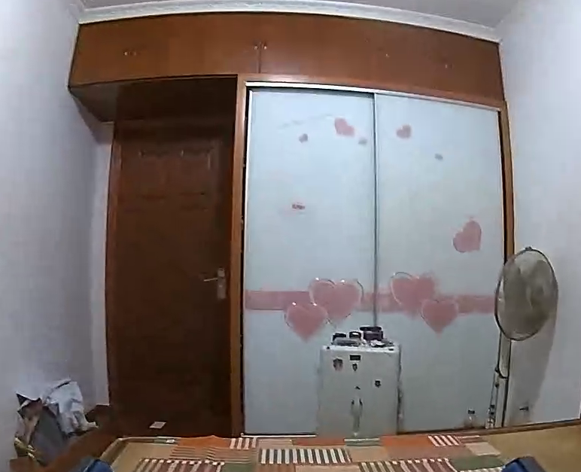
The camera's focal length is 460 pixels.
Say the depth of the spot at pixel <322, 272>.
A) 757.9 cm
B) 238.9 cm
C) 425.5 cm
B) 238.9 cm
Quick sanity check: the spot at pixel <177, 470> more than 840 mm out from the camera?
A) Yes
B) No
A) Yes
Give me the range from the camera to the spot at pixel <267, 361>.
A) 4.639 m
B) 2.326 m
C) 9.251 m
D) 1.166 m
B) 2.326 m
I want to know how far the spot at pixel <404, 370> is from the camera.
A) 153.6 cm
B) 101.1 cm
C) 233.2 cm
C) 233.2 cm
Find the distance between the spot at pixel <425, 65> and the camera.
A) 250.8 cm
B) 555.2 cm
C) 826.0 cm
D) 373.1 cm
A) 250.8 cm
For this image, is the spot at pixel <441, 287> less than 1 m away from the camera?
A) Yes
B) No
B) No
